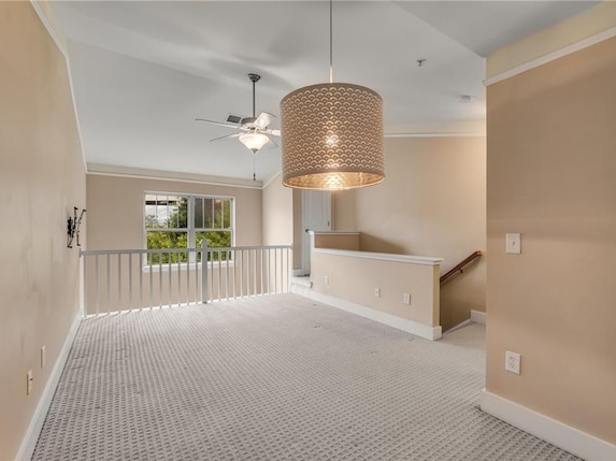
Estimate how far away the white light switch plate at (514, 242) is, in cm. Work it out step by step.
Edges: (513, 232), (513, 254)
True span: about 12.9 cm
Span in pixels = 254 - 232 = 22 px
Focal length: about 330 px
Distance from the camera = focal length * true span / span in pixels = 330 * 12.9 / 22 = 193.5 cm
